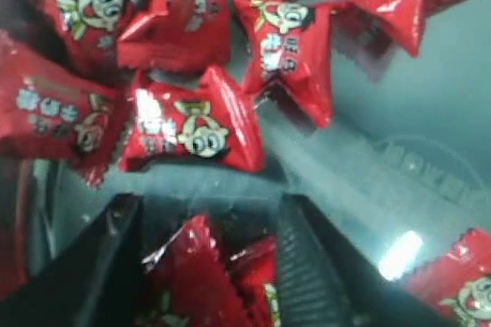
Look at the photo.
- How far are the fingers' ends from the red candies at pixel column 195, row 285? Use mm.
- 12 millimeters.
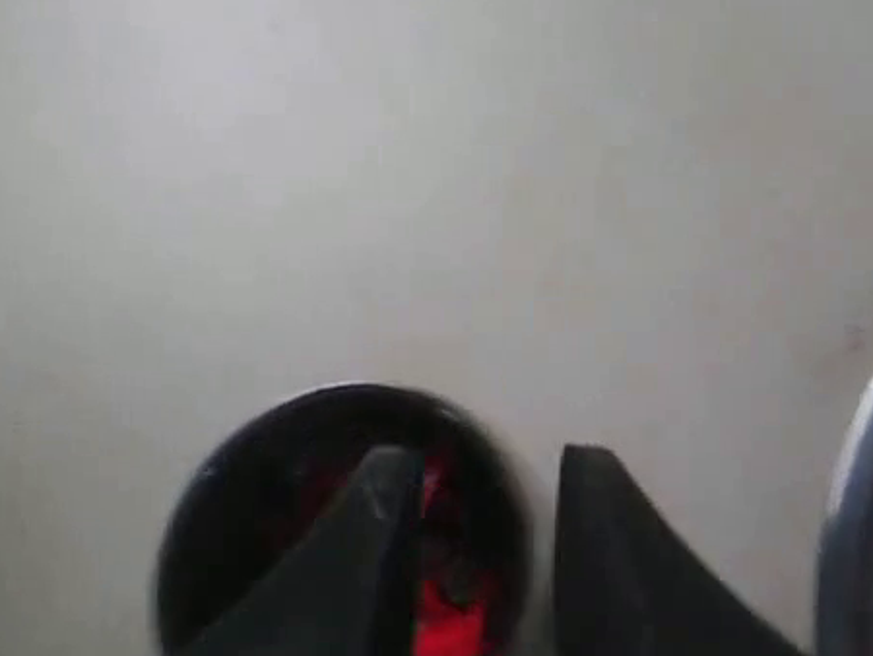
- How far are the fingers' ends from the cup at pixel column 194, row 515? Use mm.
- 75 millimeters.
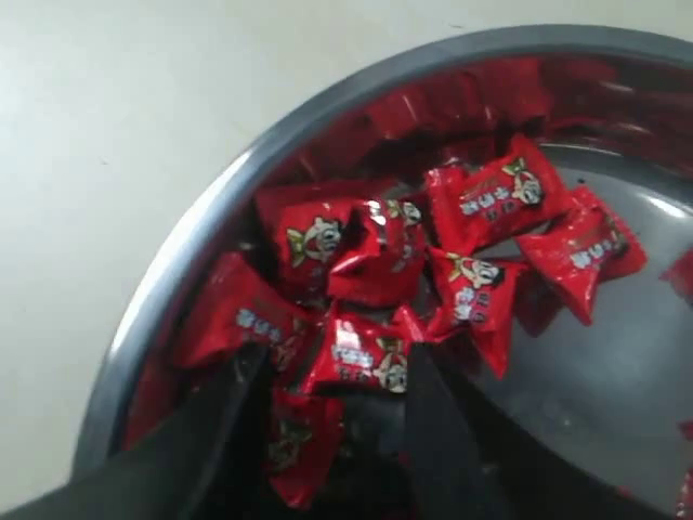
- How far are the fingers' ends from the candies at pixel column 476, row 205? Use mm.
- 67 millimeters.
